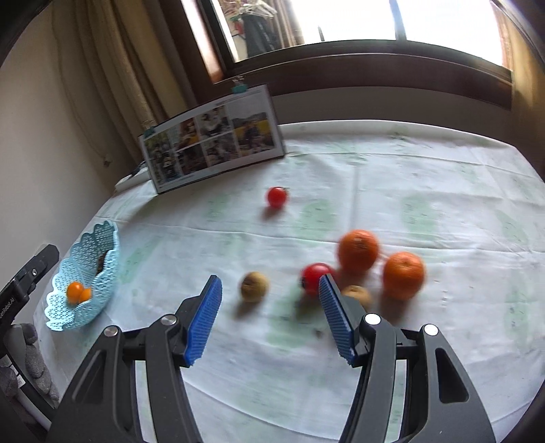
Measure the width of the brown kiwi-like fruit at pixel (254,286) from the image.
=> 0.9 inches, roughly.
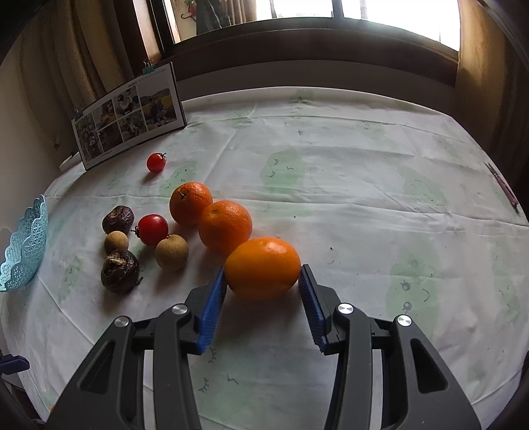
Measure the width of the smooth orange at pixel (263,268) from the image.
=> 1.7 inches, roughly.
